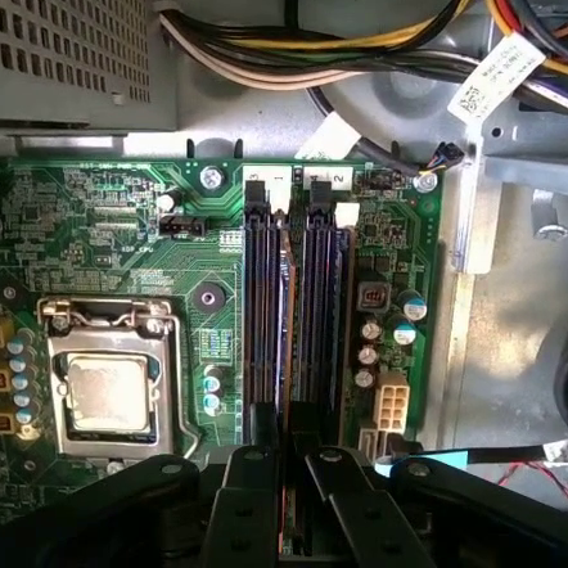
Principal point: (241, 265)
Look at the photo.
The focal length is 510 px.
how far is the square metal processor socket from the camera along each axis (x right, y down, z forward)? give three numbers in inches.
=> (-2.0, 2.0, 7.6)
